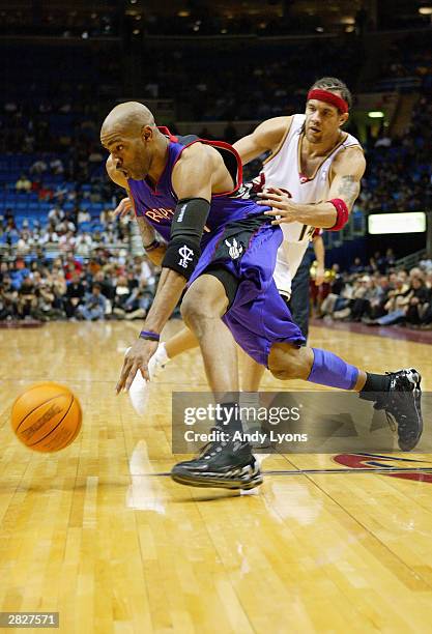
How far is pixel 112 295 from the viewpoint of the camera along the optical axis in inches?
757

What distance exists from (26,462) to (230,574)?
5.95ft

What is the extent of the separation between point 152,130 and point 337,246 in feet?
71.0

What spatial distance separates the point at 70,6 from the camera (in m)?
29.6

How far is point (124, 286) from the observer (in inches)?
755

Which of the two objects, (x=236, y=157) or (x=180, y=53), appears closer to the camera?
(x=236, y=157)

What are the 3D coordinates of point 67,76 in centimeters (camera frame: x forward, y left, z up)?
(2998, 538, 874)

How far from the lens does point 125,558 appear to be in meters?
2.28

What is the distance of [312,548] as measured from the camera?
237cm

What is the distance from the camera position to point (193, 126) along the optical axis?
1115 inches

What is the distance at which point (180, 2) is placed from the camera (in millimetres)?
30141

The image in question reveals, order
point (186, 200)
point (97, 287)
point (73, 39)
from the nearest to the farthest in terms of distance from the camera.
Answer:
point (186, 200), point (97, 287), point (73, 39)

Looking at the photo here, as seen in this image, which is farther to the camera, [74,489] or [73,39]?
[73,39]

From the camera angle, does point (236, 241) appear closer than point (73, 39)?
Yes

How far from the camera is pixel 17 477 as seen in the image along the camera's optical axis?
3.42 metres

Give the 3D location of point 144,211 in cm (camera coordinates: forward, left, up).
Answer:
(366, 32, 47)

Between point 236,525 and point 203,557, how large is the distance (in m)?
0.36

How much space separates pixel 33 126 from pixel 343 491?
26455 mm

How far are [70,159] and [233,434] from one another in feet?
80.8

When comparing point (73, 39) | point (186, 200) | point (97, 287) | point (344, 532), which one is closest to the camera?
point (344, 532)

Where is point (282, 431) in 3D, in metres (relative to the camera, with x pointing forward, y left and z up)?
(4.45, -0.36, -0.62)

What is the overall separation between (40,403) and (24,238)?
1910 centimetres

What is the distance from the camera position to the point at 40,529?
260 cm
